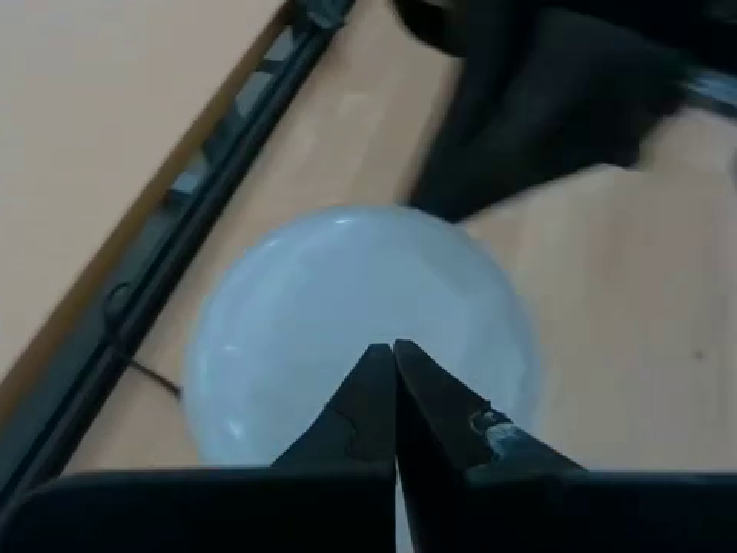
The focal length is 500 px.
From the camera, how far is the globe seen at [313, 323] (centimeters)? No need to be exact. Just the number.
14
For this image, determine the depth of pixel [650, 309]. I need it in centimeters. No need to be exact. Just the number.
32
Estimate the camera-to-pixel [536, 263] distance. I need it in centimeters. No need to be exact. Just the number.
34
